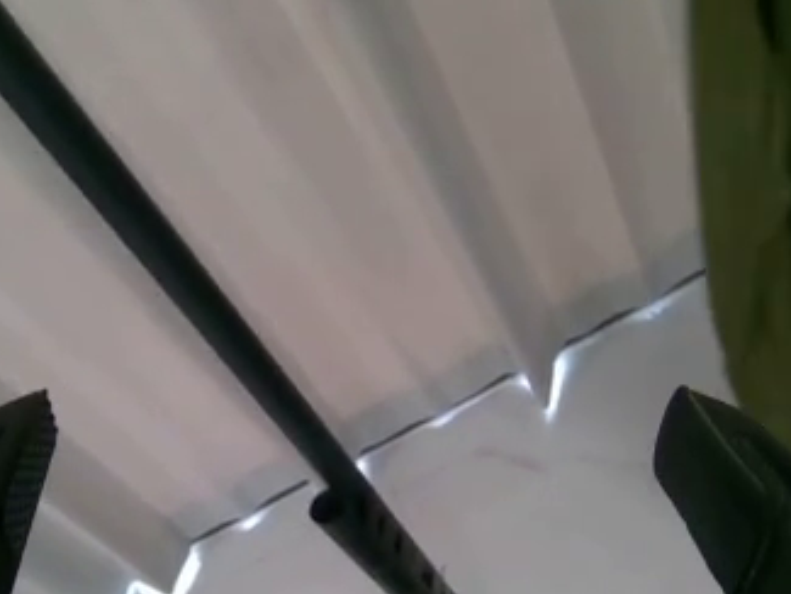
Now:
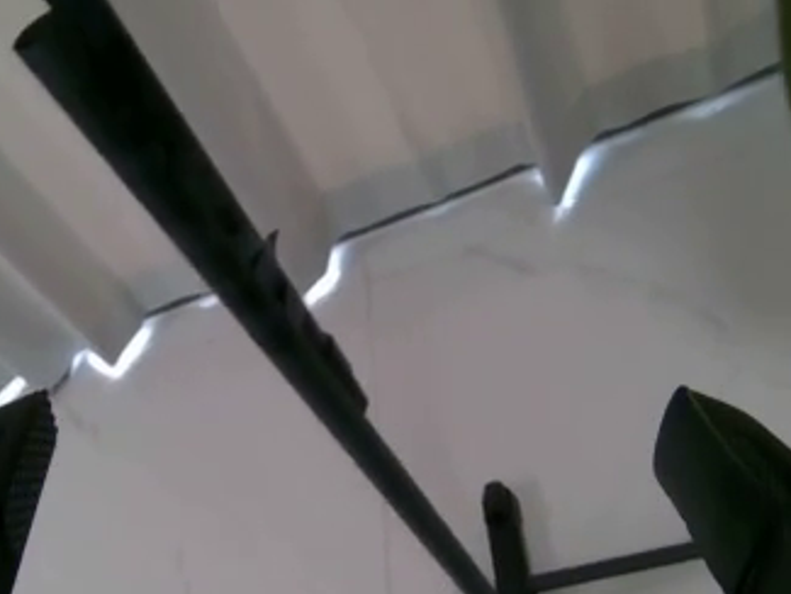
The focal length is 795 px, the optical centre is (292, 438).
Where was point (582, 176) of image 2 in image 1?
[562, 378]
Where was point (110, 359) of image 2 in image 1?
[165, 589]
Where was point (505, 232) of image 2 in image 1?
[505, 432]
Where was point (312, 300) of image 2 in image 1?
hidden
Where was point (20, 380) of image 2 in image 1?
out of view
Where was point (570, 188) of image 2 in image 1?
[554, 390]
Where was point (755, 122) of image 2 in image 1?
[691, 320]
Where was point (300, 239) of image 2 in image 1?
hidden
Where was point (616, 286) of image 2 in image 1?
[616, 471]
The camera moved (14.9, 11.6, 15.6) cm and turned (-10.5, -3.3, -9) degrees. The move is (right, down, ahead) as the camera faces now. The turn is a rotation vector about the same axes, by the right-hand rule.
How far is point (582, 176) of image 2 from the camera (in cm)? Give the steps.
Match in image 1: (562, 378)
Lens distortion: small
Without the rotation = (562, 378) rotated by (10.5, 3.3, 9) degrees = (640, 275)
Shift in y = 275 - 176 = 99 px
Pixels from centre = 275 - 438 = -163 px
Depth = (focal length · move down - pixels from centre · move ahead) / shift = (795 · 11.6 - (-163) · 15.6) / 99 = (9222 - (-2542.8)) / 99 = 11764.8 / 99 = 118.8 cm
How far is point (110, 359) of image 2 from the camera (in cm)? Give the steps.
Match in image 1: (165, 589)
Lens distortion: small
Without the rotation = (165, 589) rotated by (10.5, 3.3, 9) degrees = (203, 424)
Shift in x = 203 - 110 = 93 px
Pixels from centre = 203 - 292 = -89 px
Depth = (focal length · move right - pixels from centre · move ahead) / shift = (795 · 14.9 - (-89) · 15.6) / 93 = (11845.5 - (-1388.4)) / 93 = 13233.9 / 93 = 142.3 cm
